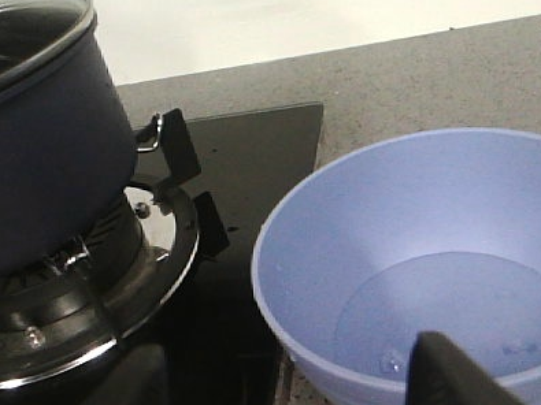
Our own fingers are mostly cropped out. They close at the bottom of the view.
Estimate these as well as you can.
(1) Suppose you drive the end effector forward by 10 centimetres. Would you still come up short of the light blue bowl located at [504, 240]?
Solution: yep
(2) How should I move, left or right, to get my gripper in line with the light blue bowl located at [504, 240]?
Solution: The light blue bowl located at [504, 240]? right.
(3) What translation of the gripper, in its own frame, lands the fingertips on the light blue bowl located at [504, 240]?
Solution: Shift 10.5 centimetres right, 5.8 centimetres down and 19.4 centimetres forward.
